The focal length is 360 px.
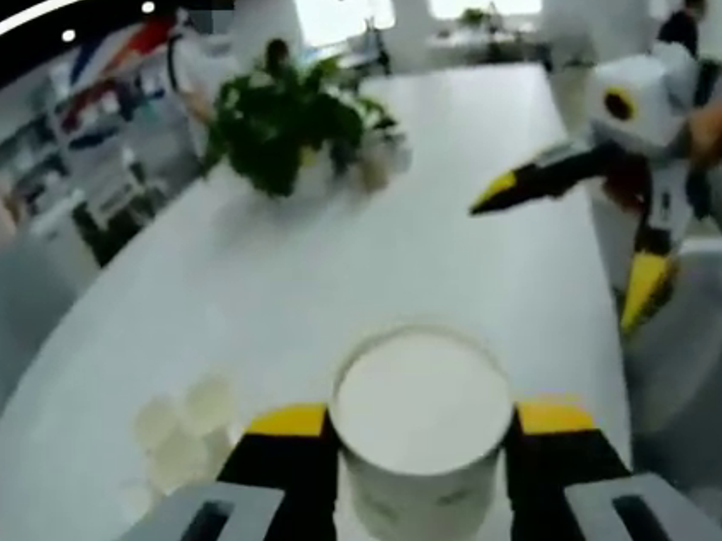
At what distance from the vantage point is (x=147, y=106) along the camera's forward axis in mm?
3703

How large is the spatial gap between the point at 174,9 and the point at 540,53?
537.0cm

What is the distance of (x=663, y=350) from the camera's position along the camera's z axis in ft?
0.892

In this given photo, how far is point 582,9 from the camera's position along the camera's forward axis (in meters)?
3.122

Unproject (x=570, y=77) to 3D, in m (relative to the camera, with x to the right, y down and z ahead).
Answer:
(2.425, -2.283, 3.329)

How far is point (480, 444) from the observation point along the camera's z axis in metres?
0.084

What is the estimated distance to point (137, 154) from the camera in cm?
239.2

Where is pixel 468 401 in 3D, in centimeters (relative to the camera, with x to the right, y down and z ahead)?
(2.9, 3.7, 9.5)

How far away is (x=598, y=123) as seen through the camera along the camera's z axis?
0.699 ft

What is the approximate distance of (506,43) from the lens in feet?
7.829

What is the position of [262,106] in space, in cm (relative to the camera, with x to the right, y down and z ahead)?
(-19.7, -30.5, 62.5)

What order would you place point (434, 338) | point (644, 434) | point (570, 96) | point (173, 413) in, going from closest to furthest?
point (434, 338) < point (644, 434) < point (173, 413) < point (570, 96)

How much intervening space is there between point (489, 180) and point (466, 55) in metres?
2.625

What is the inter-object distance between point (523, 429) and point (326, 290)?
0.474 metres

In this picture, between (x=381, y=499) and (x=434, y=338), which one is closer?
(x=381, y=499)

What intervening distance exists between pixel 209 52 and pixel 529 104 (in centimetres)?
125.2

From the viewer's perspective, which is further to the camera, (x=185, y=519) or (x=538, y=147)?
(x=538, y=147)

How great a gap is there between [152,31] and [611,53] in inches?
262.67

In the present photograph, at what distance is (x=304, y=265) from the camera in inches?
24.31

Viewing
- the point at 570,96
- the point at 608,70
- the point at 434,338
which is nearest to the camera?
the point at 434,338

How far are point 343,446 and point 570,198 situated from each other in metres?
0.619

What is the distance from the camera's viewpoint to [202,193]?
1069 millimetres
